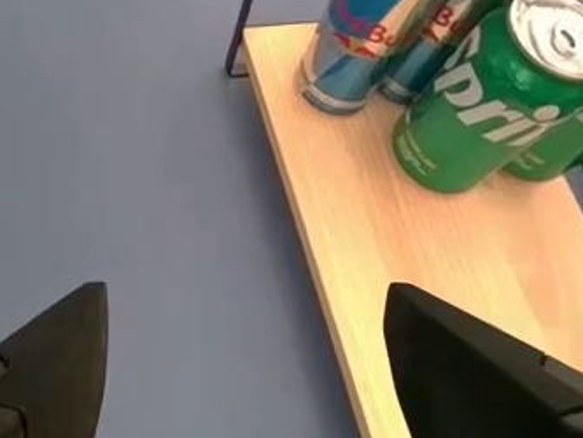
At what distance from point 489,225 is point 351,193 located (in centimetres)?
9.2

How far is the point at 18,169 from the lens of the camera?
1.140 feet

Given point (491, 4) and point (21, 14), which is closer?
point (491, 4)

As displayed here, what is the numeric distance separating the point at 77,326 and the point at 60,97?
0.343m

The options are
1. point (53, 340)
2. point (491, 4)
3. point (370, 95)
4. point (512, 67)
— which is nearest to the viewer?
point (53, 340)

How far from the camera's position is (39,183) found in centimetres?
34.8

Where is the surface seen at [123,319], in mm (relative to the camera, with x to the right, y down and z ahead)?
(-101, 60, 330)

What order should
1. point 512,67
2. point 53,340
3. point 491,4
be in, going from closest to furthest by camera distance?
point 53,340
point 512,67
point 491,4

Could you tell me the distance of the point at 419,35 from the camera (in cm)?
35.3

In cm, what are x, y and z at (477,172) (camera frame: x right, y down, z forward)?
(10.4, -2.7, 34.8)

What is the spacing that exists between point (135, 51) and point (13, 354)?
0.382 m

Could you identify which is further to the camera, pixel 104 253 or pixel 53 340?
pixel 104 253

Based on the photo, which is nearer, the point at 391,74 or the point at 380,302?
the point at 380,302

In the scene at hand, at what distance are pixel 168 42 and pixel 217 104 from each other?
0.213ft

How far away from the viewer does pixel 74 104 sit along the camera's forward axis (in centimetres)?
38.0

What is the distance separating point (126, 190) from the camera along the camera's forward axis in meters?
0.366

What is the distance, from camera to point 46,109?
372 millimetres

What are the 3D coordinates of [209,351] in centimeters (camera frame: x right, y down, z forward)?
(-5.0, 7.9, 33.9)

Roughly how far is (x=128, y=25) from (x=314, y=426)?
31.4 cm

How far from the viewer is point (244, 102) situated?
42.4 centimetres

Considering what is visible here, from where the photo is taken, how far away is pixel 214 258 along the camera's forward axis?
365mm

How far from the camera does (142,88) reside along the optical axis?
40.3 cm

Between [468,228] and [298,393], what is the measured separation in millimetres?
148
